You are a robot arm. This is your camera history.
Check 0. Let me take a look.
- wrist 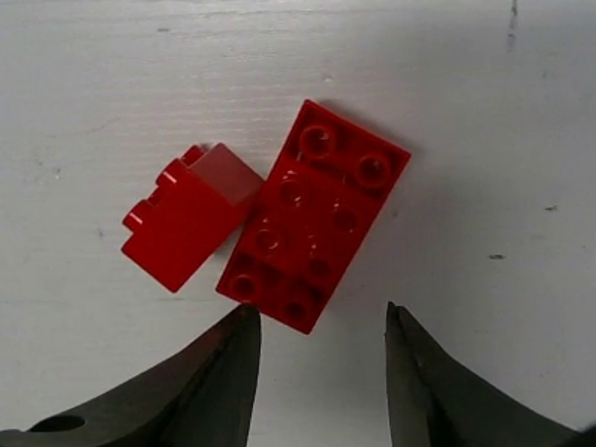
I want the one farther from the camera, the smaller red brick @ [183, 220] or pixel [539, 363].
Pixel [539, 363].
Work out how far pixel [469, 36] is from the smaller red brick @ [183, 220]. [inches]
~3.6 inches.
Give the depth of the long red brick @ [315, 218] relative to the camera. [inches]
~6.4 inches.
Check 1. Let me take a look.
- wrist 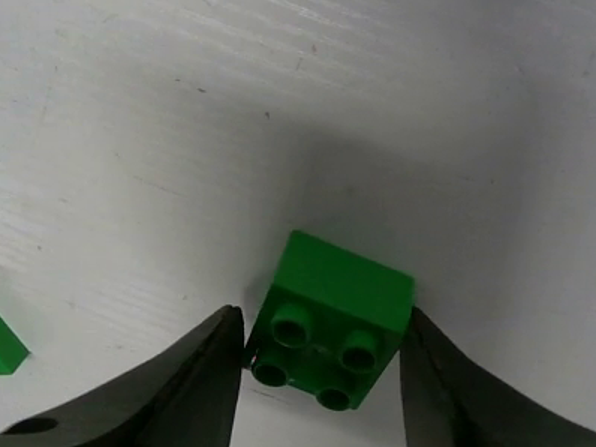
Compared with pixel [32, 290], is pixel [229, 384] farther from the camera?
No.
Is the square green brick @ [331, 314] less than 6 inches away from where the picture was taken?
Yes.
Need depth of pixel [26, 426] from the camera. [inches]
~3.0 inches.
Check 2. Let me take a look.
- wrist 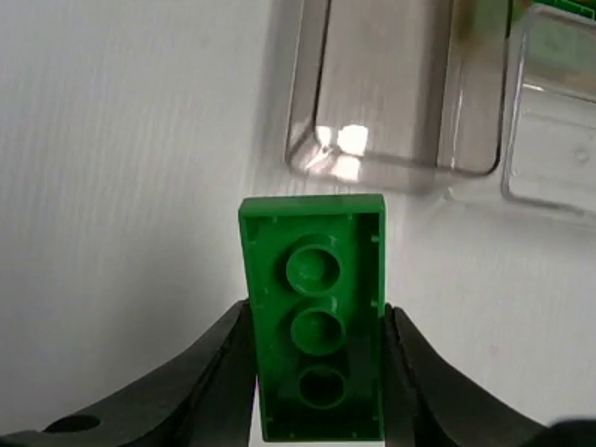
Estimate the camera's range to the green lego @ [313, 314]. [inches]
~5.4 inches.
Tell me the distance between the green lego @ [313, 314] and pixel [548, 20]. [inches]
~6.8 inches.
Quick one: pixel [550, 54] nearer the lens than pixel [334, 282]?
No.
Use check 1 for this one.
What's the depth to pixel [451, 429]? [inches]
~3.1 inches.
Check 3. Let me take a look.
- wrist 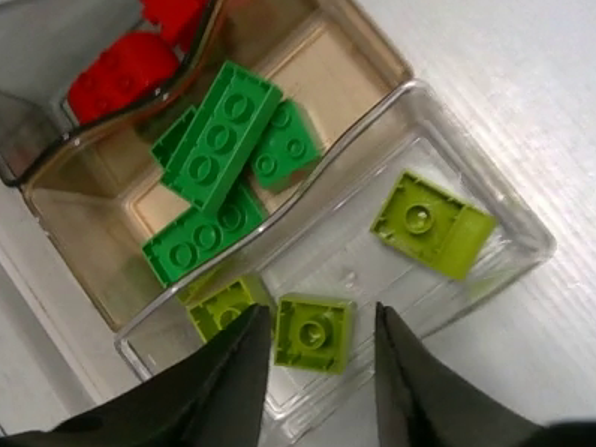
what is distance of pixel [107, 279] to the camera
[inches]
~10.5 inches.
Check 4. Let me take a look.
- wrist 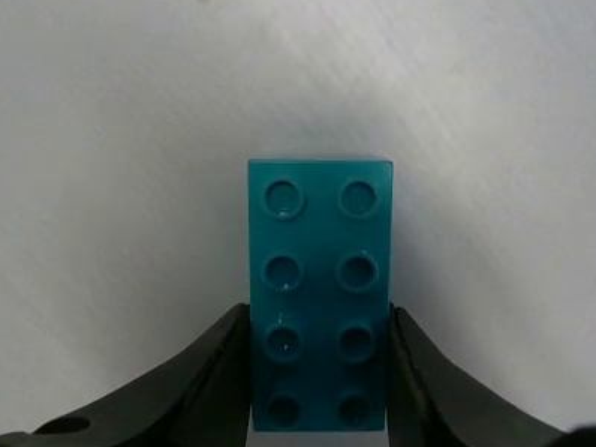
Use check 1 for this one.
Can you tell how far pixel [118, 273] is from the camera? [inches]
~6.3 inches.
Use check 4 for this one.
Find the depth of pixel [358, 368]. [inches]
~5.1 inches.
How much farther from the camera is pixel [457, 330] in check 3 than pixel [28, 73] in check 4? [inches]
4.7 inches.
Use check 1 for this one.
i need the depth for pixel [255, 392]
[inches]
~7.0 inches.
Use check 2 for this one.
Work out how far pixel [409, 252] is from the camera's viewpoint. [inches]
~11.1 inches.
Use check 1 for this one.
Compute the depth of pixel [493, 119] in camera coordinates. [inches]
~4.3 inches.
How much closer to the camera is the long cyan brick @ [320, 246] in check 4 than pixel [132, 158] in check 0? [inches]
2.3 inches.
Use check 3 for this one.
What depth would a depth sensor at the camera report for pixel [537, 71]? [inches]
~10.3 inches.
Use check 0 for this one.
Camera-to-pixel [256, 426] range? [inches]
~8.5 inches.
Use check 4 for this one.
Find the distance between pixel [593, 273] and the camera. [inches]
~5.8 inches.
